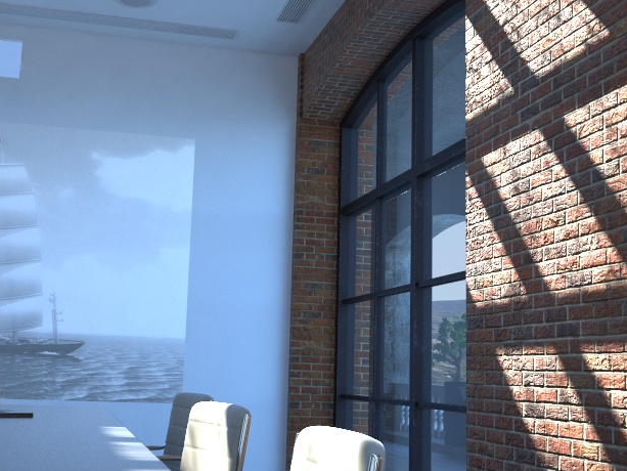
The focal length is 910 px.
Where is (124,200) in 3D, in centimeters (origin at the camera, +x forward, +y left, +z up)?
(794, 168, 31)

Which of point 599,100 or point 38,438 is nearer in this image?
point 38,438

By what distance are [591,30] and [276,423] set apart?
521 cm

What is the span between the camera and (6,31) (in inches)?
310

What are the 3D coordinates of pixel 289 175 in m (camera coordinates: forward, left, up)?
(8.38, 0.22, 0.56)

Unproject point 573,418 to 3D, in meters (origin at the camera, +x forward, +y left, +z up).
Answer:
(3.64, -1.02, -0.72)

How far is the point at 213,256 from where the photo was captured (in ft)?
26.5

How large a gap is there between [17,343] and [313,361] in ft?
8.39

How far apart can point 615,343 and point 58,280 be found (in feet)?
17.8

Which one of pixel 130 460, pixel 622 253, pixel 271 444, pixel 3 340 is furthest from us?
pixel 271 444

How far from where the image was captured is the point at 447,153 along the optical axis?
6059 millimetres

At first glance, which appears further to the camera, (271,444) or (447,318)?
(271,444)

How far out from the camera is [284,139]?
8418 mm

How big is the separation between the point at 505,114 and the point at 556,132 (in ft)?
1.64

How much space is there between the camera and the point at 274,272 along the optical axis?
27.0ft

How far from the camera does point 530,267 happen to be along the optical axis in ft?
13.3

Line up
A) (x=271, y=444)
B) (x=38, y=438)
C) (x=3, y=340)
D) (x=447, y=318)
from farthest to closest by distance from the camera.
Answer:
1. (x=271, y=444)
2. (x=3, y=340)
3. (x=447, y=318)
4. (x=38, y=438)

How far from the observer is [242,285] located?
8127mm

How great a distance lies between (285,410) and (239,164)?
2.25m

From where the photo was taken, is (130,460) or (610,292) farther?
(610,292)

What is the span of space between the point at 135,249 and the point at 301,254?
58.4 inches

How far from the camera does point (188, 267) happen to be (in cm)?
801

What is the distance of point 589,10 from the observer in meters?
3.71
